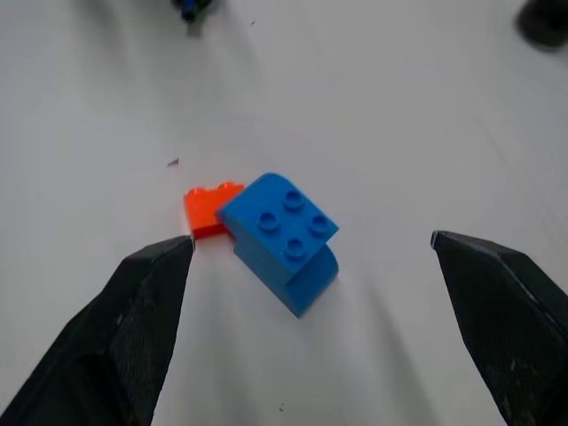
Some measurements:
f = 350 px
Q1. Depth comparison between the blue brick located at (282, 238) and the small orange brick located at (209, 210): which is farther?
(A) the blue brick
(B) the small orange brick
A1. B

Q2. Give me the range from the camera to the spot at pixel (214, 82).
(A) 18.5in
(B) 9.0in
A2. B

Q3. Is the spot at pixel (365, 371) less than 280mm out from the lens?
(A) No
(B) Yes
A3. B

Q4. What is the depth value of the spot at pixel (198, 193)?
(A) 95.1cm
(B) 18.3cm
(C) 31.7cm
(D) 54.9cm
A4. B

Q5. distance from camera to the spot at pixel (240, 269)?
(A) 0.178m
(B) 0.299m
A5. A

